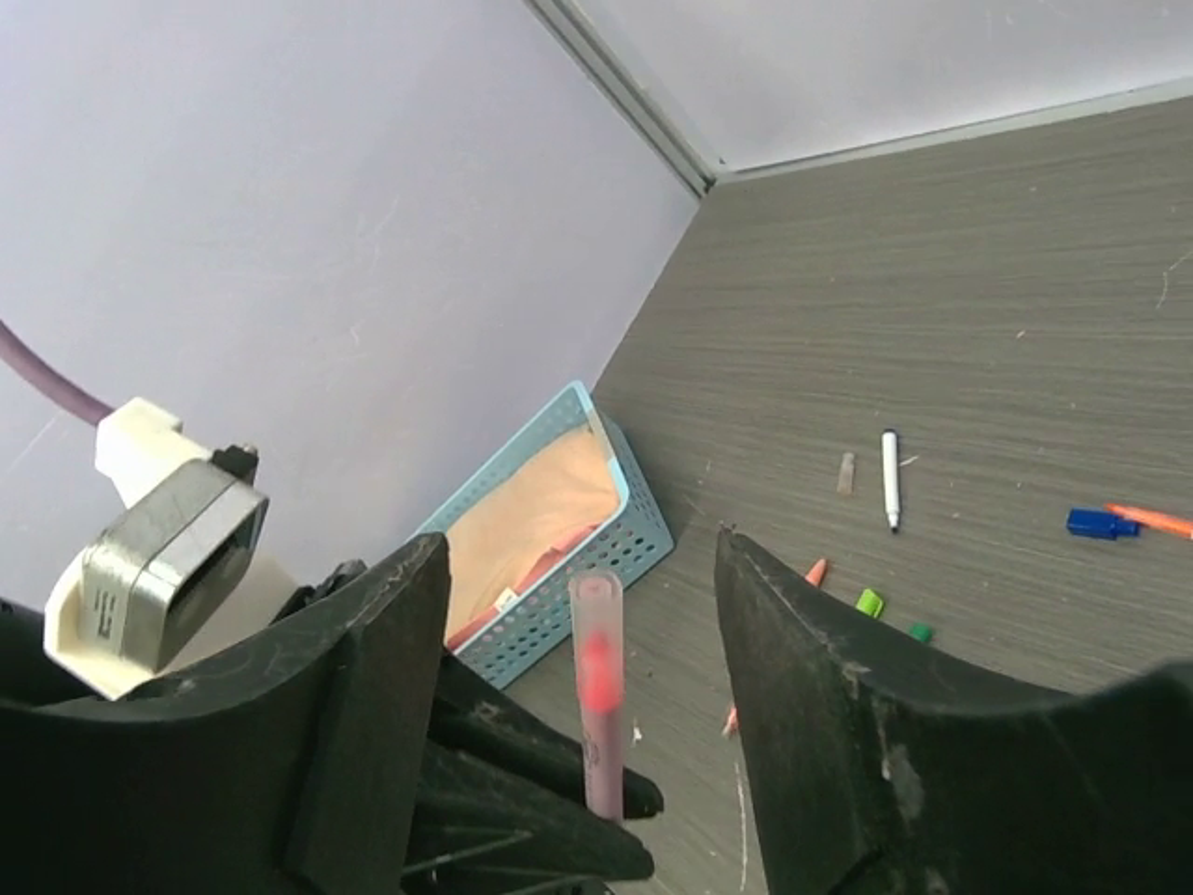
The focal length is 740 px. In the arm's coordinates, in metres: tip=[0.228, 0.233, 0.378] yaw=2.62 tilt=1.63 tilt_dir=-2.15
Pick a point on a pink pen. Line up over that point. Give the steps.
Pink pen: pixel (593, 588)
Spot straight below the gripper: below the picture
Error right in the picture ≈ -0.015 m
Error up in the picture ≈ 0.008 m
Picture right, in the arm's axes = (cos(yaw), sin(yaw)) = (cos(2.62), sin(2.62)) = (-0.867, 0.498)
Picture up, in the arm's axes = (-sin(yaw), cos(yaw)) = (-0.498, -0.867)
Move = error right × picture right + error up × picture up = -0.015 × (-0.867, 0.498) + 0.008 × (-0.498, -0.867) = (0.009, -0.014) m
Goal = tip + move = (0.228, 0.233) + (0.009, -0.014) = (0.237, 0.219) m
Distance to move = √(0.009² + (-0.014)²) = 0.017 m
Already lined up (within 0.02 m)? 0.017 < 0.02, so yes
